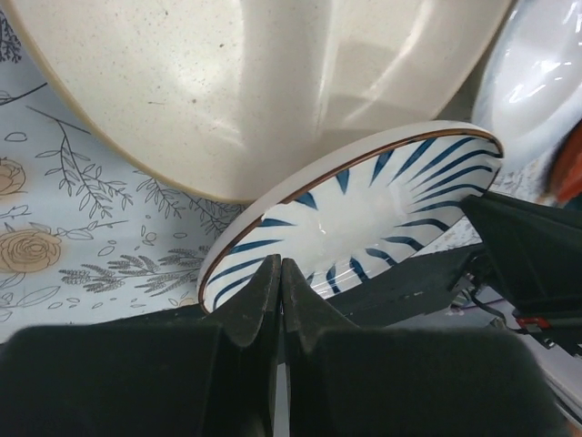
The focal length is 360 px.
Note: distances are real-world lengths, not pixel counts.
measured distance pixel x=68, y=355 to pixel x=355, y=14: 18.2 centimetres.
d(pixel x=226, y=196, pixel x=166, y=257): 7.5 centimetres.
pixel x=298, y=127 depth estimate: 16.3 centimetres.
